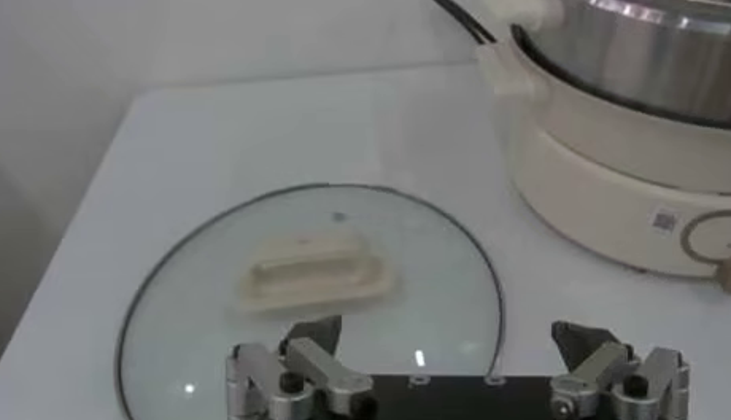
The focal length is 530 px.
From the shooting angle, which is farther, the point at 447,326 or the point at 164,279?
the point at 164,279

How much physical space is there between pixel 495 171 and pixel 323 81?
0.26m

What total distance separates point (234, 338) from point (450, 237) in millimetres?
186

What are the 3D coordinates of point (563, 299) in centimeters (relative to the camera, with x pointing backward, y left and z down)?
(-38.8, -15.2, 6.9)

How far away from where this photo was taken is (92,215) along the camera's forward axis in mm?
493

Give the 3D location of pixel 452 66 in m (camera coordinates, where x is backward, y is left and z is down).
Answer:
(-0.685, -0.115, -0.190)

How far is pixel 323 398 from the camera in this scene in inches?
6.08

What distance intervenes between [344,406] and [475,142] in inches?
17.37

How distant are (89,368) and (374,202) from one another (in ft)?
0.81

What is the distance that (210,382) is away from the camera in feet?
1.15

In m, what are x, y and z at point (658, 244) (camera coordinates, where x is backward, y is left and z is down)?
(-0.371, -0.219, 0.026)

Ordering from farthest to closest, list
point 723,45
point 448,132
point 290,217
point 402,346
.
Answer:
point 448,132, point 290,217, point 402,346, point 723,45

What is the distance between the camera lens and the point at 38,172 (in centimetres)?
70.5

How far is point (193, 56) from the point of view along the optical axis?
64.0cm

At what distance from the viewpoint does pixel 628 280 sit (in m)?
0.40

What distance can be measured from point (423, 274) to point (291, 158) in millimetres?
204

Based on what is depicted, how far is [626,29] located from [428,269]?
0.22 meters

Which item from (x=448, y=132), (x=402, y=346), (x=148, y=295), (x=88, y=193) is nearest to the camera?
(x=402, y=346)

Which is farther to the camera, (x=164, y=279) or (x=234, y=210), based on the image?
(x=234, y=210)

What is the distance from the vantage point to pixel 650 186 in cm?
35.1

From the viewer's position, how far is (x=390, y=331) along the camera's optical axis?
37.3cm

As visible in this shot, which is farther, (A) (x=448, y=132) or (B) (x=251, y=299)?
(A) (x=448, y=132)

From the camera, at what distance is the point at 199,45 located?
633 mm
